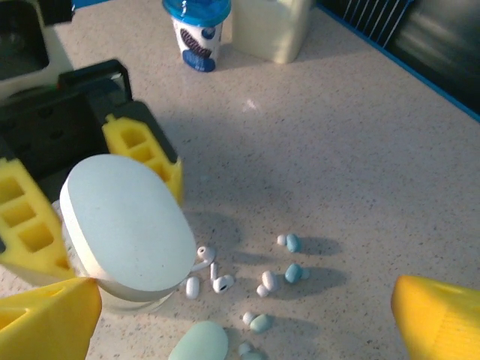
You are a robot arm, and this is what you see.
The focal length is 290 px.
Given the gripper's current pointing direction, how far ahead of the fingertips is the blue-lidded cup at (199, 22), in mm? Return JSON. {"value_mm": 381}
